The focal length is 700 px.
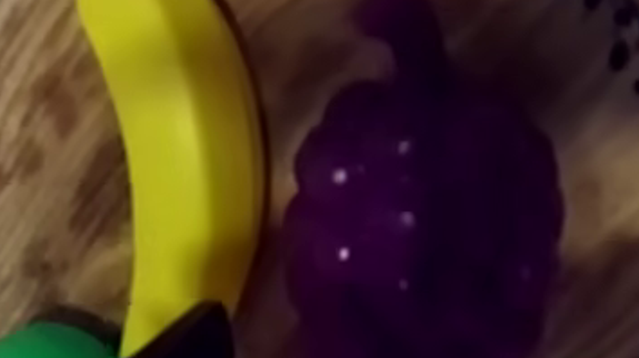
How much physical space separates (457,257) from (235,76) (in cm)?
7.9

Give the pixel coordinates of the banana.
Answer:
(179,143)

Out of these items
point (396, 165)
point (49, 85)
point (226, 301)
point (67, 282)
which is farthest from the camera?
point (67, 282)

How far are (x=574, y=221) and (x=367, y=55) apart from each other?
0.074m

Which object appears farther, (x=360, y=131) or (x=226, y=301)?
(x=226, y=301)

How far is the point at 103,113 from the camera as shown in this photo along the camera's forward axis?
0.225 meters

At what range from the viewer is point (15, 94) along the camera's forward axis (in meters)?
0.230

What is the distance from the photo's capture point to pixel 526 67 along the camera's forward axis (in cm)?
17.5

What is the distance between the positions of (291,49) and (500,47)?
2.32 inches

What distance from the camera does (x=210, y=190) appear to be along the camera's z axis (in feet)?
0.603

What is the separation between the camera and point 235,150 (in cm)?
18.8

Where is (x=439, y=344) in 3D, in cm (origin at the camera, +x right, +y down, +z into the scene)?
(2.7, 3.8, 15.6)

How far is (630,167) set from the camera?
6.84 inches

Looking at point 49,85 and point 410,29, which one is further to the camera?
point 49,85

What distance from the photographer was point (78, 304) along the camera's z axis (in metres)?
0.255

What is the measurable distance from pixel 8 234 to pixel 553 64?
0.673 ft

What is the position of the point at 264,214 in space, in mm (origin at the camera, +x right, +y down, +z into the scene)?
(-17, 11, 216)

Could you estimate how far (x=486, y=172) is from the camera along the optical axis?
146 millimetres
